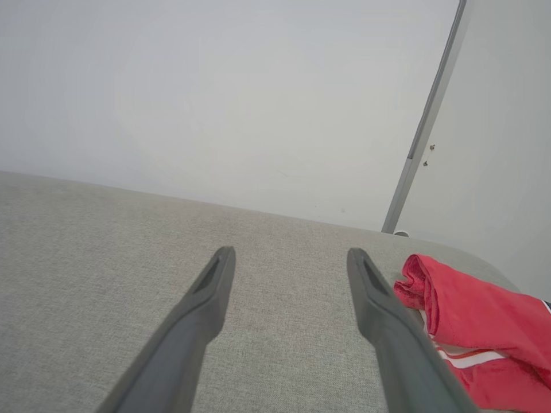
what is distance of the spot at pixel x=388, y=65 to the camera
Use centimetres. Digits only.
51.9
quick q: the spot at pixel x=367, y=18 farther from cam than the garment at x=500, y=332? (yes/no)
yes
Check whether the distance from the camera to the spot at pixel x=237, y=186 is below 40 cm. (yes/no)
no
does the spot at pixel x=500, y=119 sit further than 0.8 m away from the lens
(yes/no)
no
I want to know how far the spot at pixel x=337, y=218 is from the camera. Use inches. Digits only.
26.0
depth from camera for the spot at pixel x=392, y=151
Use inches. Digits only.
23.2
